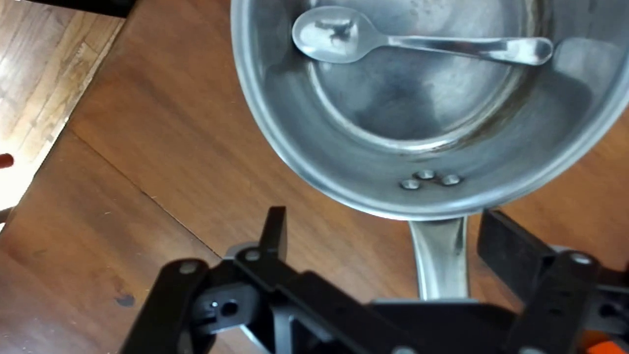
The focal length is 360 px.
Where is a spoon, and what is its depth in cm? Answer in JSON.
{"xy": [337, 36], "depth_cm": 20.1}
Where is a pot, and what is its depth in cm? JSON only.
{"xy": [424, 134], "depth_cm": 22.4}
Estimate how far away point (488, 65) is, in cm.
20.8
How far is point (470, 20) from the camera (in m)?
0.204
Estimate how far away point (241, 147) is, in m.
0.253
